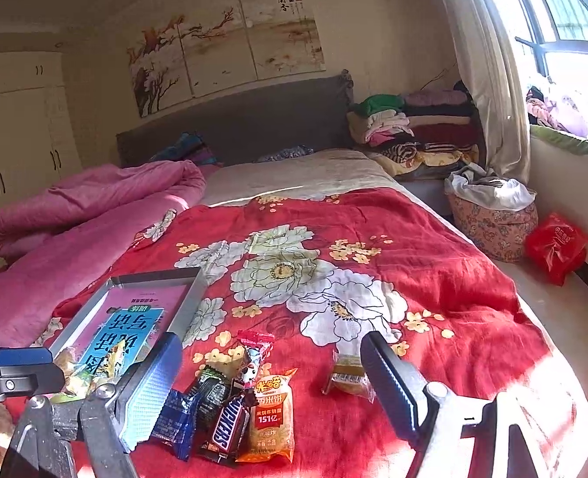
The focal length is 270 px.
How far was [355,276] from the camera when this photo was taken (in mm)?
356

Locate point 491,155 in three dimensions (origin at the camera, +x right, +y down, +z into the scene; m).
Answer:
(1.244, -0.553, 1.292)

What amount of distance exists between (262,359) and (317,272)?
0.176 metres

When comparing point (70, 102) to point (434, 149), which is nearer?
point (434, 149)

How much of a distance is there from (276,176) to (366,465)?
1.233 meters

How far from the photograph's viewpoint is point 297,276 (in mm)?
403

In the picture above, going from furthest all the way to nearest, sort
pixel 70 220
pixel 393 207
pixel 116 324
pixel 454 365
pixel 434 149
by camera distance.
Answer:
pixel 434 149 → pixel 70 220 → pixel 393 207 → pixel 116 324 → pixel 454 365

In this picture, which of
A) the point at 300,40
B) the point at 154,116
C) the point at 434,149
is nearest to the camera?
the point at 434,149

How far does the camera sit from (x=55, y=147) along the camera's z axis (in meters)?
1.833

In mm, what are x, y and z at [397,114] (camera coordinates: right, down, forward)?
(689, -828, 1543)

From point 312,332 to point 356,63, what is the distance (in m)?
2.381

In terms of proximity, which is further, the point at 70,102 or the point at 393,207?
the point at 70,102

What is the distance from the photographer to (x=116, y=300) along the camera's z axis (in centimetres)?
41.4

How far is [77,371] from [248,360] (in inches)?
10.26

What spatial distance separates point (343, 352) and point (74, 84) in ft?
11.491

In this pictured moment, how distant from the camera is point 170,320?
1.157 feet

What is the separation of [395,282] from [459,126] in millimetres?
1651

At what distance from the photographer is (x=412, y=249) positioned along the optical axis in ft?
1.344

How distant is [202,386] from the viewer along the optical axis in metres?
0.222

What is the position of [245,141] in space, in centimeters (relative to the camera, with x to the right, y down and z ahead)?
(-37.8, -80.3, 206.2)

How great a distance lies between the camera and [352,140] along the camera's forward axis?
196.2cm

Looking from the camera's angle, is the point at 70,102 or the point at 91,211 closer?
the point at 91,211

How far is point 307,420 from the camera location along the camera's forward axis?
19.6 centimetres
